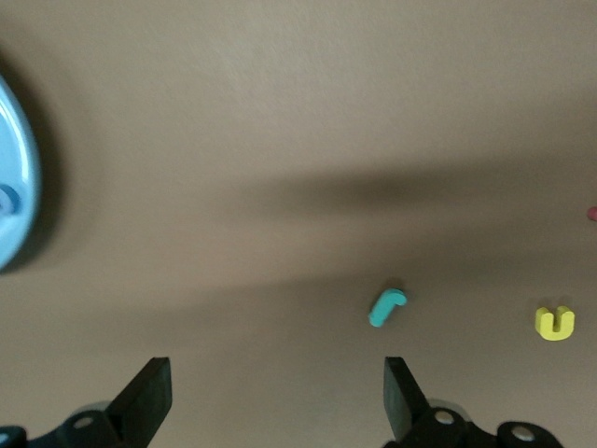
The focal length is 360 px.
Input: In the picture from the camera on the wrist, what's the up/down difference between the blue plate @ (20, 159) and the gripper's direction line (inches)? Number only. Count up as positive.
Output: 4.0
Input: How far is the blue plate laterally from where the fingertips are (inches)? Number only. Use signs: + is right.
Output: -7.4
